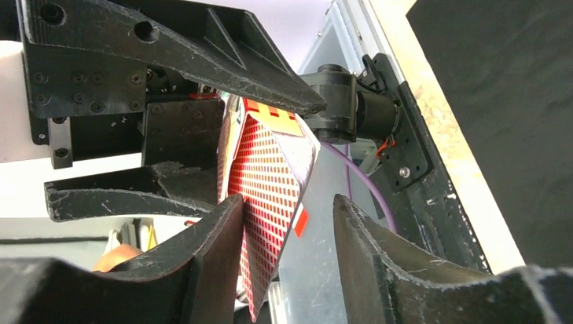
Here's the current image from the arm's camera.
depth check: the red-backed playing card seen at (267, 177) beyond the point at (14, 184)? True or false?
false
